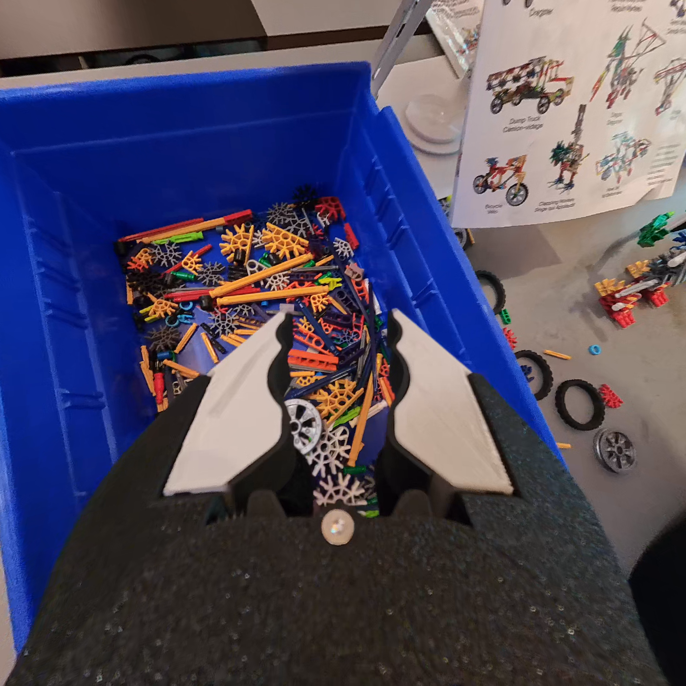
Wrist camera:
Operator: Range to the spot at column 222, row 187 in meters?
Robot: about 0.216 meters
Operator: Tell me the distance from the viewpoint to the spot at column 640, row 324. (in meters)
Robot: about 0.294 meters
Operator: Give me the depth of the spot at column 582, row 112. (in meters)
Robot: about 0.166 meters
